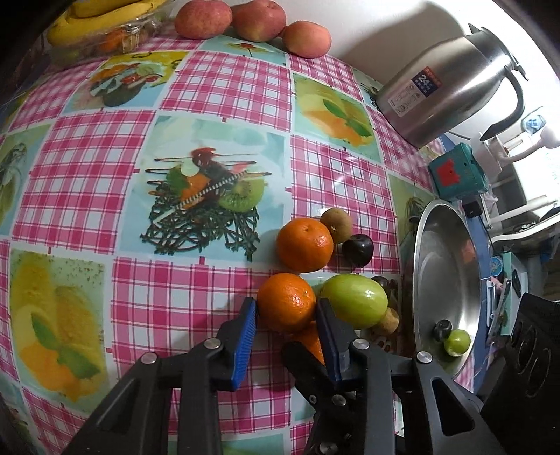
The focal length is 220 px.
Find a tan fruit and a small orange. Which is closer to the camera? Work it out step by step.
Tan fruit: pixel (335, 218), depth ~ 15.2 cm
Small orange: pixel (304, 242), depth ~ 13.0 cm
Compare the depths: 13.0 < 15.2
Closer: small orange
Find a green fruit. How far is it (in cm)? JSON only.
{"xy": [358, 300], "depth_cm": 13.0}
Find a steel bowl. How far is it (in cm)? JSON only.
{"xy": [442, 275], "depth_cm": 23.9}
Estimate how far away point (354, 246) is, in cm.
15.8
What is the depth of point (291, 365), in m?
0.112
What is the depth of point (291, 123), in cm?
18.4
